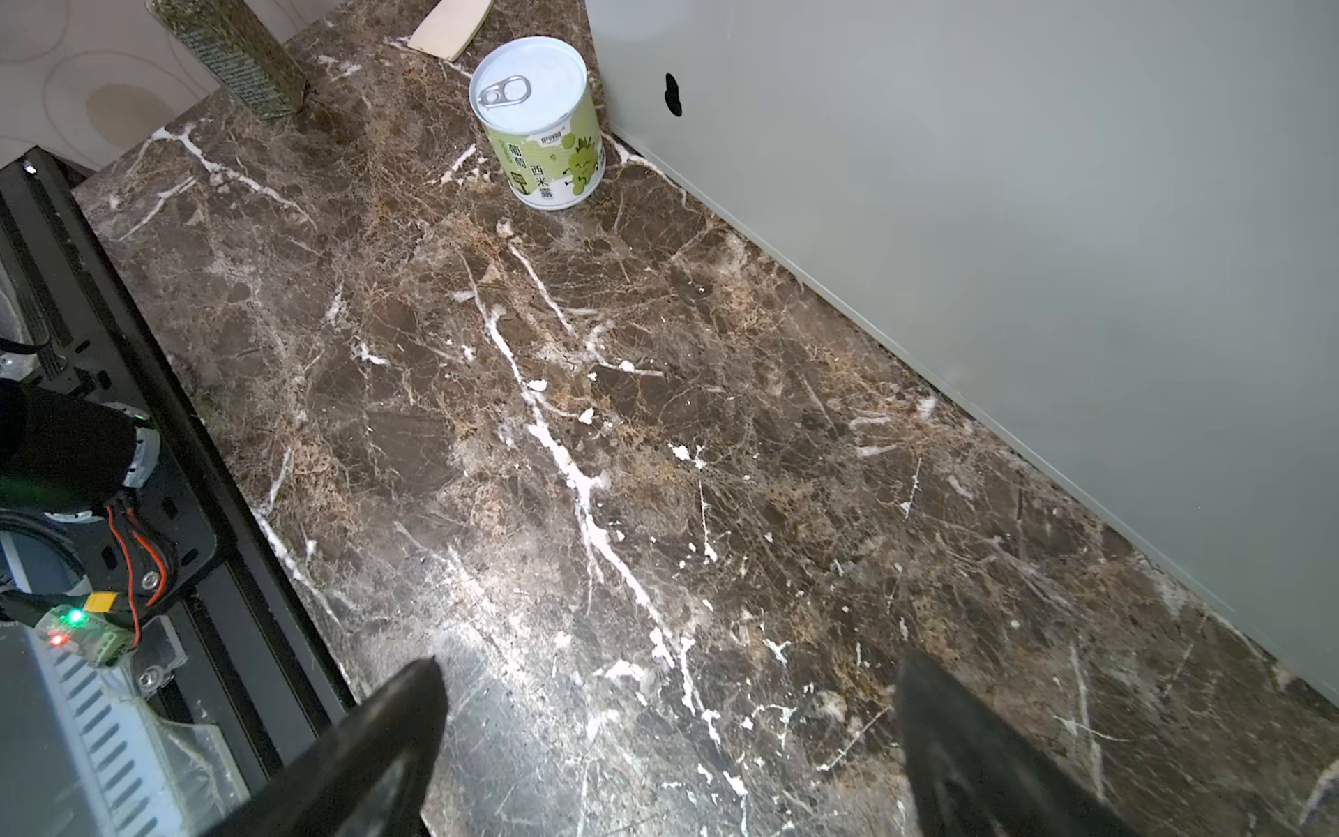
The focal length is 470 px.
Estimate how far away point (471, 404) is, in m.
0.30
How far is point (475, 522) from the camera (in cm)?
27.9
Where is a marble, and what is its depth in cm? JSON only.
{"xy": [593, 472], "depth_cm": 28.2}
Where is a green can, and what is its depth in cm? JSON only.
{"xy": [532, 102], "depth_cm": 29.0}
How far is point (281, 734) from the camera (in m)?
0.25
